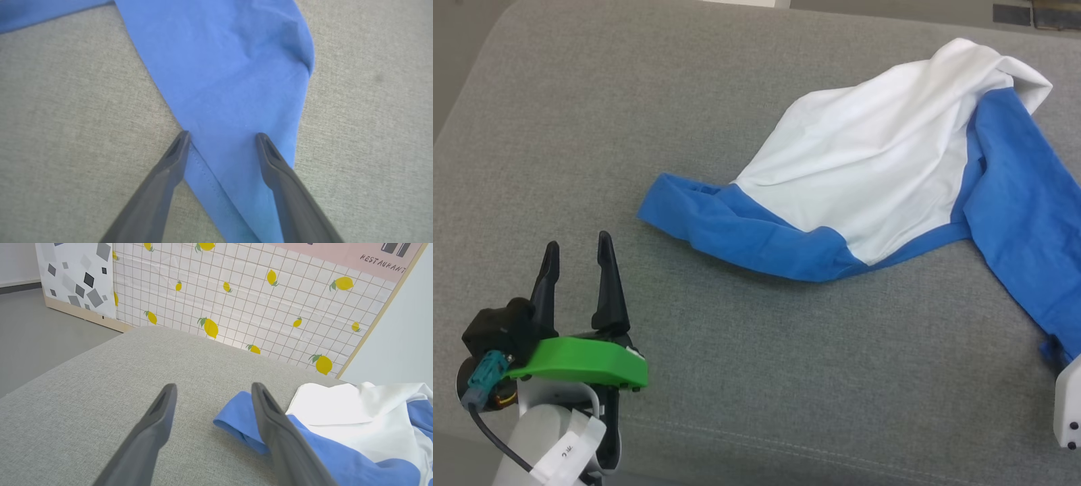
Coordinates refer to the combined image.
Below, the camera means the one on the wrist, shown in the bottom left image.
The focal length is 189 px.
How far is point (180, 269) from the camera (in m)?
0.870
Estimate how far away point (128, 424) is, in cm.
22.0
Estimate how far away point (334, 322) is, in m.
0.812
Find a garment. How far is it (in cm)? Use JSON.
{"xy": [346, 425], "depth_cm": 27.9}
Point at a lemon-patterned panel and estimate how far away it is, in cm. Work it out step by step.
Pixel: (230, 301)
Opposite edges: (114, 262), (370, 327)
Apparent size = sqrt((370 - 114)^2 + (327 - 262)^2) = 264 px
Actual size: about 122.3 cm
Depth = focal length * actual size / apparent size = 189 * 122.3 / 264 = 87.6 cm
